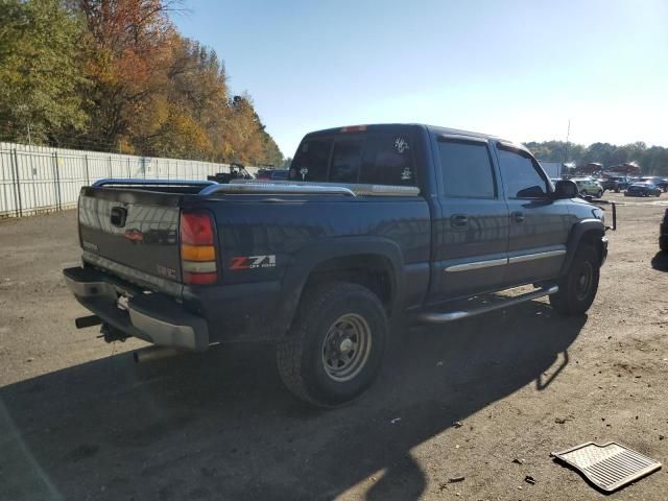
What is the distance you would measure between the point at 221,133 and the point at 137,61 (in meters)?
22.6

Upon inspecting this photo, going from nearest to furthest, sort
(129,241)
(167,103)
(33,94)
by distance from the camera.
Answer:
1. (129,241)
2. (33,94)
3. (167,103)

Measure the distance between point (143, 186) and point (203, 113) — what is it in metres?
47.4

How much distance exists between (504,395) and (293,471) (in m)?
1.94

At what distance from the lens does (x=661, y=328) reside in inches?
233

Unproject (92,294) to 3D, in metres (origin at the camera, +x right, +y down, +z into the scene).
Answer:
(-1.85, 0.34, 3.86)

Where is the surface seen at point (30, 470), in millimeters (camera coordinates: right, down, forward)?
(-1718, 1245, 2863)

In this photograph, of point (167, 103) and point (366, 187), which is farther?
point (167, 103)

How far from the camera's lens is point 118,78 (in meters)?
32.8

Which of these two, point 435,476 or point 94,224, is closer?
point 435,476

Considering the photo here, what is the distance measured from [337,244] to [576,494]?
2010 millimetres

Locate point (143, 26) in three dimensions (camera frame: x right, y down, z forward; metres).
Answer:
(-13.37, -15.71, 35.47)

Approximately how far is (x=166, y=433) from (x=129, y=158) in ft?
75.1

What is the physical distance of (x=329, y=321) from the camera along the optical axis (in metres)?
3.49

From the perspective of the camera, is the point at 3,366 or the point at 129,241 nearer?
the point at 129,241

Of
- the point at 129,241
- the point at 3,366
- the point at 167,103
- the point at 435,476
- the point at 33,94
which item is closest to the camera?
the point at 435,476

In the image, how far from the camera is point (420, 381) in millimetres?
4281

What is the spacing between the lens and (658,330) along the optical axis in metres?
5.83

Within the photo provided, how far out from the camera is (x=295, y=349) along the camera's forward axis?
11.1 ft

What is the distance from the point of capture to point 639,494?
280 centimetres

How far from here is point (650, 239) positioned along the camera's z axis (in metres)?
14.5

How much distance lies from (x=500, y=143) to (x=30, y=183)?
15403mm

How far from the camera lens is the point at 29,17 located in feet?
62.8
